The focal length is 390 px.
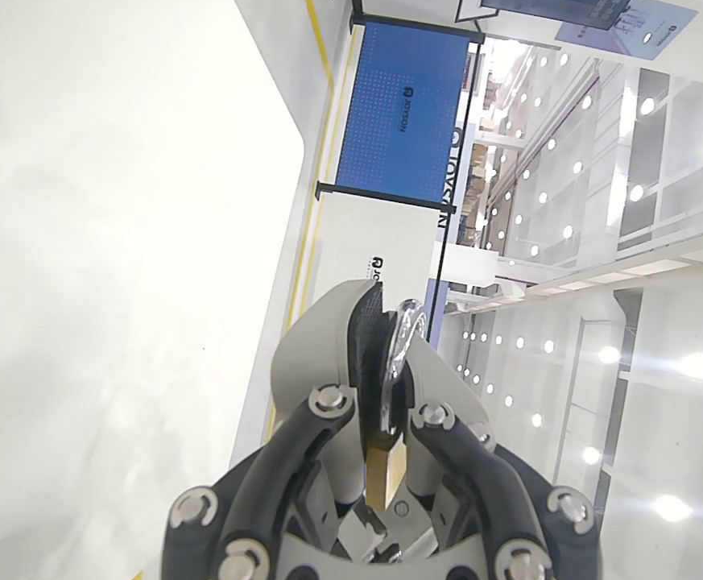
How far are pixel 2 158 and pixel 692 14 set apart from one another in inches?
159.12

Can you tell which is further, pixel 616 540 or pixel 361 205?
pixel 616 540

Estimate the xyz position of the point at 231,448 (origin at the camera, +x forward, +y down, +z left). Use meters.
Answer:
(0.627, 0.258, 0.196)

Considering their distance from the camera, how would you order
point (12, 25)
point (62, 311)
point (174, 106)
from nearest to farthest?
1. point (12, 25)
2. point (62, 311)
3. point (174, 106)

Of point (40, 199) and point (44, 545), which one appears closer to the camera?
point (40, 199)

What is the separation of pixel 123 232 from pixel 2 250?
8.9 cm

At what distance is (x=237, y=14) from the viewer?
0.37 metres

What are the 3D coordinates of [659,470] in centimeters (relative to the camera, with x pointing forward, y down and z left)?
(550.6, 294.7, -505.0)

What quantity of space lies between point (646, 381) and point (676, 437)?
1.05 metres

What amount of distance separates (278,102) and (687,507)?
771.0 cm

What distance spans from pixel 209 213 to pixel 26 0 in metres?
0.23

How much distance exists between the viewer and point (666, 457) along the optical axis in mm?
5467

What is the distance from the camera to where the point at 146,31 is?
0.902 ft

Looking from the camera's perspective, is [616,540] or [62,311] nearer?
[62,311]

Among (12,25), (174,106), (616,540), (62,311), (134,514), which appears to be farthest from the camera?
(616,540)

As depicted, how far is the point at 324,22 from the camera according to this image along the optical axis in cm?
275.0

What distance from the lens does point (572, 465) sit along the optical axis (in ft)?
22.66

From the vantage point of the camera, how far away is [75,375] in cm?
27.9

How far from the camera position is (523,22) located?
3.04 meters

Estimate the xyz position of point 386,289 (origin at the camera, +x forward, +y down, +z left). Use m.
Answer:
(3.245, -0.002, -0.301)

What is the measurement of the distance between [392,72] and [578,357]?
6692 millimetres

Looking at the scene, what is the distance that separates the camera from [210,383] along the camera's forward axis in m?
0.50

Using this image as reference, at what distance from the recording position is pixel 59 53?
0.22m
